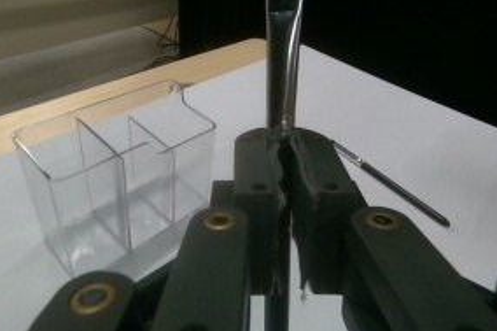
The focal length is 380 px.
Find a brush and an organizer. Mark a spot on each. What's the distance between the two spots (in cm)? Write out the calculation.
Brush: at (286, 21), depth: about 10.0 cm
Organizer: at (116, 158), depth: about 23.0 cm
Offset across the image: about 9.9 cm
Depth offset = 23.0 - 10.0 = 13.0 cm
Total distance = sqrt(offset across the image^2 + depth offset^2) = sqrt(9.9^2 + 13.0^2) = 16.3 cm
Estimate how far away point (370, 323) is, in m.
0.068
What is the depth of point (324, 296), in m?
0.282
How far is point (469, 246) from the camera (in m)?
0.342
